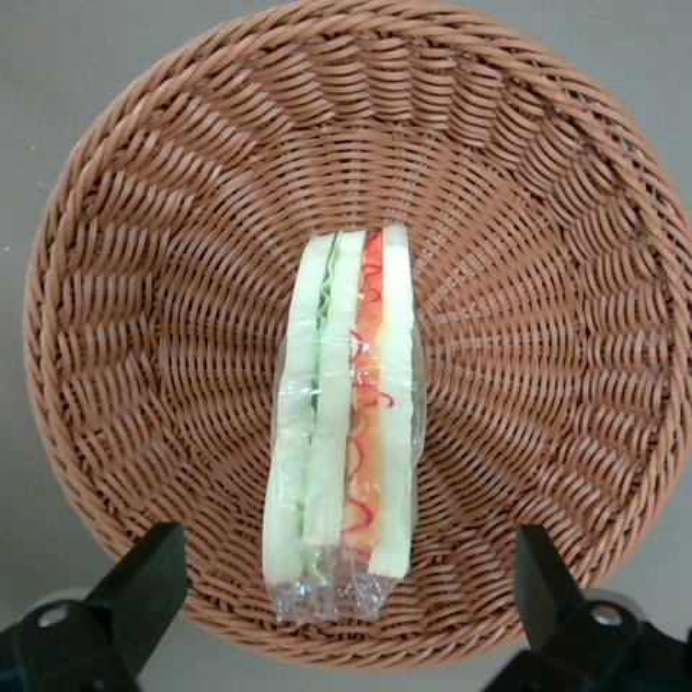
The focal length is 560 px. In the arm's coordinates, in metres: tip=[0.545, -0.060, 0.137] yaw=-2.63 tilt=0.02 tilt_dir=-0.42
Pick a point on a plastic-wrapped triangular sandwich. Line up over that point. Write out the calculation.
Plastic-wrapped triangular sandwich: at (342, 433)
Spot straight below the gripper: (359, 506)
Error right in the image ≈ -0.007 m
Error up in the image ≈ 0.021 m
Image right, in the arm's axes = (cos(yaw), sin(yaw)) = (cos(-2.63), sin(-2.63)) = (-0.872, -0.490)
Image up, in the arm's axes = (-sin(yaw), cos(yaw)) = (0.490, -0.872)
Move = error right · image right + error up · image up = -0.007 · (-0.872, -0.490) + 0.021 · (0.490, -0.872) = (0.016, -0.015) m
Goal = tip + move = (0.545, -0.060) + (0.016, -0.015) = (0.561, -0.075) m
Distance to move = √(0.016² + (-0.015)²) = 0.022 m
Lined up before moving (within 0.02 m)? 0.022 ≥ 0.02, so no
